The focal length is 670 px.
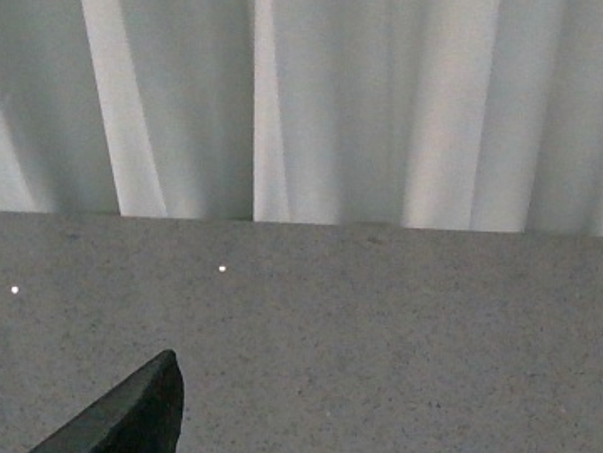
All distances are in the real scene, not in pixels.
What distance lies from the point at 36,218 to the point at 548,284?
505 mm

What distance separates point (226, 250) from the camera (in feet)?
2.096

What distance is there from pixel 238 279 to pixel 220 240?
71 mm

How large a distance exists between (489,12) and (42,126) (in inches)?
17.01

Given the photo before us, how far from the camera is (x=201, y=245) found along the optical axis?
0.650 metres

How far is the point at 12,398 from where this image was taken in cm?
48.5

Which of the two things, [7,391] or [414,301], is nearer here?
[7,391]

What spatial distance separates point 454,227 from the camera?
2.133 ft

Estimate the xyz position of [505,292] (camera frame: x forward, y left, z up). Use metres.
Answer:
(0.558, -0.174, -0.057)

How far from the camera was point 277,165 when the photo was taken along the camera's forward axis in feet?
2.096

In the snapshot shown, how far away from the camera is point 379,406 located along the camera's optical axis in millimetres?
454

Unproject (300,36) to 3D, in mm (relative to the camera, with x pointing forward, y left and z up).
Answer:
(565, 0, 159)

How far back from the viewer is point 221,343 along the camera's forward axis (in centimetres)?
52.3

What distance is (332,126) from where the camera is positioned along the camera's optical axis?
0.618m

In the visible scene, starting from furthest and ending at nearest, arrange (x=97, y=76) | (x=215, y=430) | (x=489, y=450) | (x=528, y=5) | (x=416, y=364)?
(x=97, y=76) > (x=528, y=5) > (x=416, y=364) > (x=215, y=430) > (x=489, y=450)

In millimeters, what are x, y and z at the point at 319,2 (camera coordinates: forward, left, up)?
(554, -15, 184)

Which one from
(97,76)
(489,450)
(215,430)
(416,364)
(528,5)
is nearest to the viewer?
(489,450)

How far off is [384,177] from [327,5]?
0.177 meters

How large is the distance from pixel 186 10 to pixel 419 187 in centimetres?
26.0

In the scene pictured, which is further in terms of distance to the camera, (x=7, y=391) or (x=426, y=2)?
(x=426, y=2)

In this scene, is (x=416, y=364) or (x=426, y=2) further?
(x=426, y=2)

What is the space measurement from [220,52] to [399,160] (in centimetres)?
19.2

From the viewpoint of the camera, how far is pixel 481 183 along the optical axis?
2.036 ft
